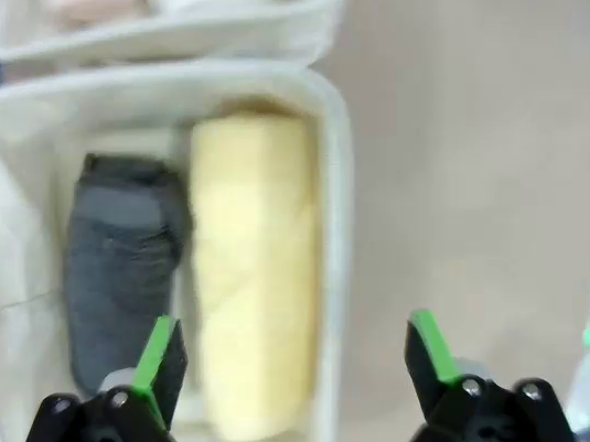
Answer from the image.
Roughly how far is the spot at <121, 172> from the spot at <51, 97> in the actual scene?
0.075m
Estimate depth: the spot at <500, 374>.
0.352m
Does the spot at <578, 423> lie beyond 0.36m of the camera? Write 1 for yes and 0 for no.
1
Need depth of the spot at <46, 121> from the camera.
0.214m
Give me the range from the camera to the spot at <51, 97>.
0.170m
